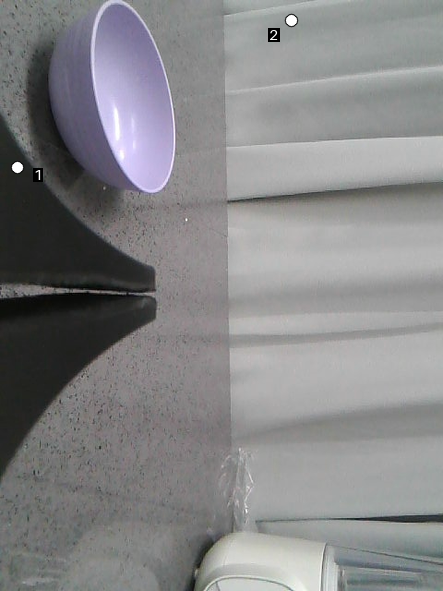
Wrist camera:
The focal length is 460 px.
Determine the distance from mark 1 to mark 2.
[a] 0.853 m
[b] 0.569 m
a
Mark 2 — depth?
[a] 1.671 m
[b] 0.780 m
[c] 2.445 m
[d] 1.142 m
b
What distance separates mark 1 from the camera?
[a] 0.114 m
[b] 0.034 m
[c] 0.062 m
c
